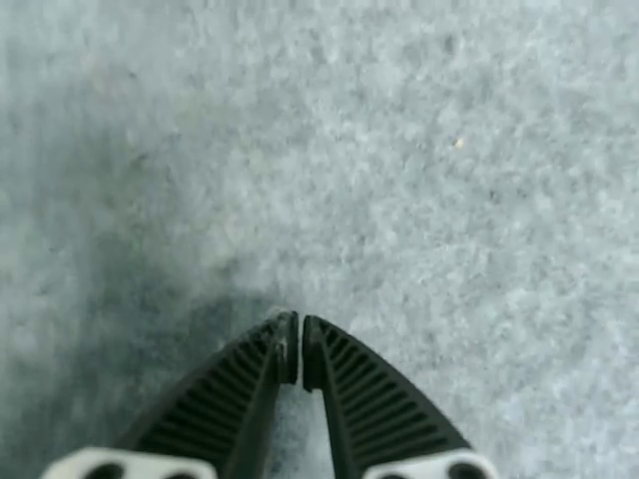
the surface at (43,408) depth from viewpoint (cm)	13.8
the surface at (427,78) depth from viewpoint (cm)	15.9
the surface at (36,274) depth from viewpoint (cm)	15.0
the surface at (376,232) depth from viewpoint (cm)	14.4
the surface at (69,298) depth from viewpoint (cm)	14.7
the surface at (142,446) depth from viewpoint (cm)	7.8
